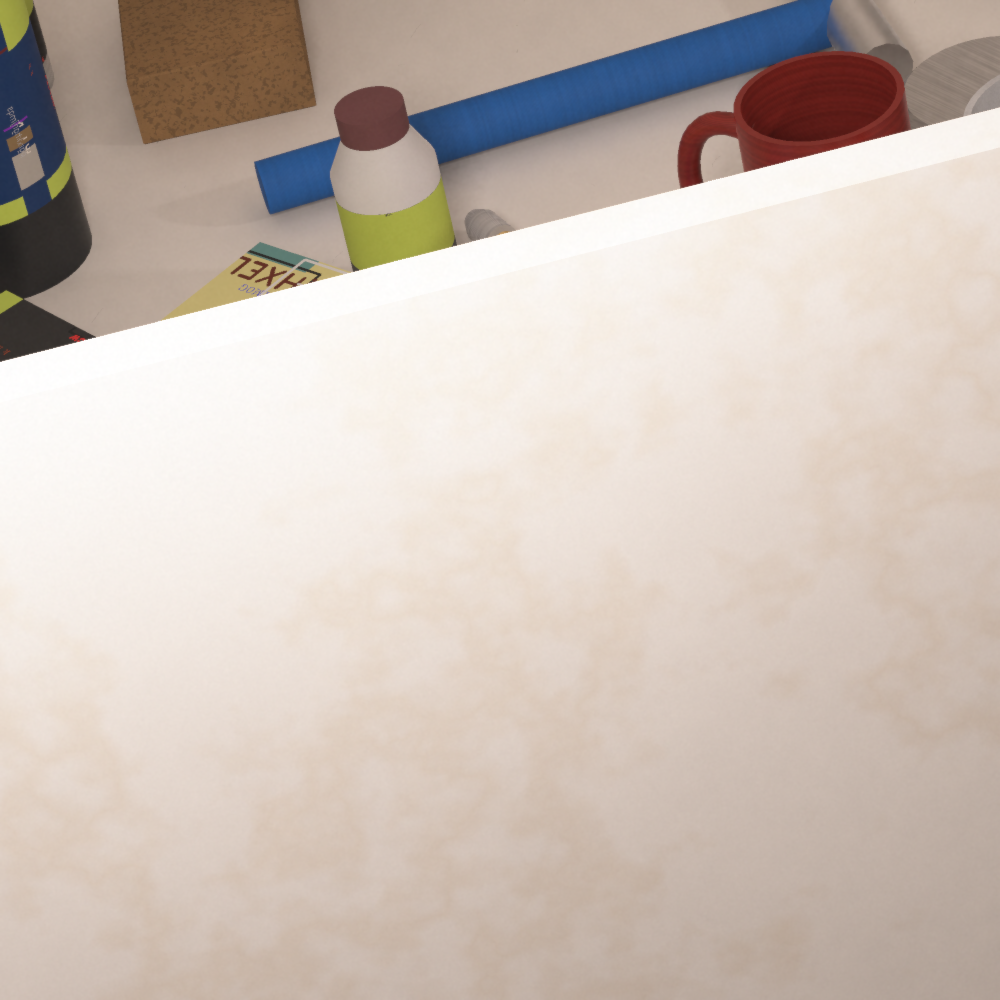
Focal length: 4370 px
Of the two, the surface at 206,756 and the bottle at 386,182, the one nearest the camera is the surface at 206,756.
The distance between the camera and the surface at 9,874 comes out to 1.3 m.
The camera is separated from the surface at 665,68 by 2.0 m.
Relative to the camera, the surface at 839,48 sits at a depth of 2.0 m.
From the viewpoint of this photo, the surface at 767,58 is 2.0 m away.
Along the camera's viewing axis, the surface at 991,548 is 1.3 m out.
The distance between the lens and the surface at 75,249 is 2.0 m.
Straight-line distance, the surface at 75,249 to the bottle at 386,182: 0.2 m.
